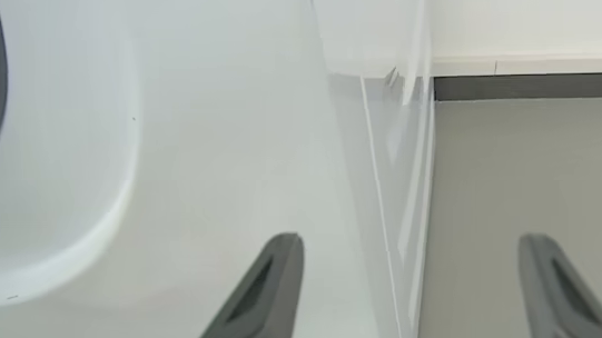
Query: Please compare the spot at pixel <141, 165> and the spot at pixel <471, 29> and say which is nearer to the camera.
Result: spot at pixel <141, 165>
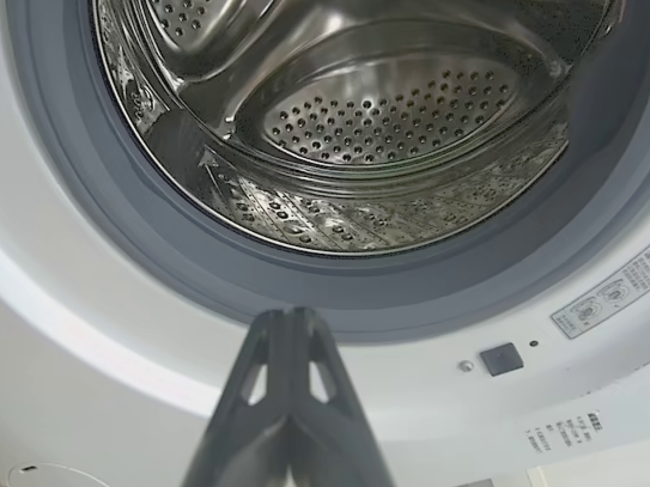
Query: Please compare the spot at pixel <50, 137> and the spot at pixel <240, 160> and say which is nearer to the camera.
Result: spot at pixel <50, 137>
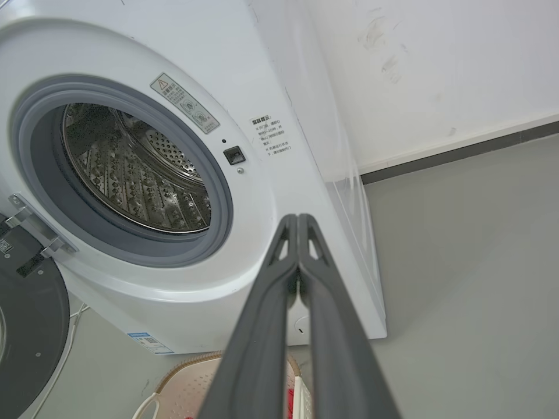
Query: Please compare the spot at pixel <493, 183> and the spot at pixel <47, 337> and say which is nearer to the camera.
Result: spot at pixel <47, 337>
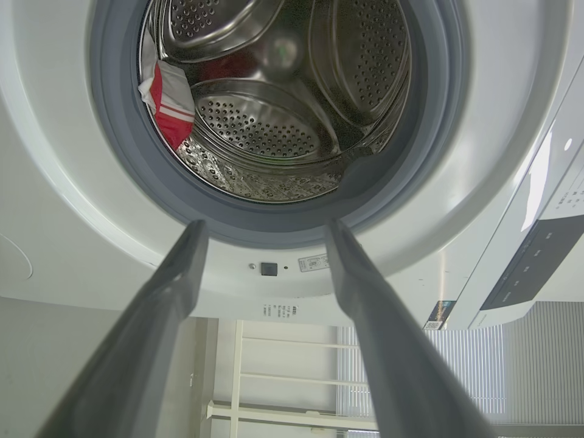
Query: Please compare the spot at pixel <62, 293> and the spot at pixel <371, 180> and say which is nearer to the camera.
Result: spot at pixel <371, 180>
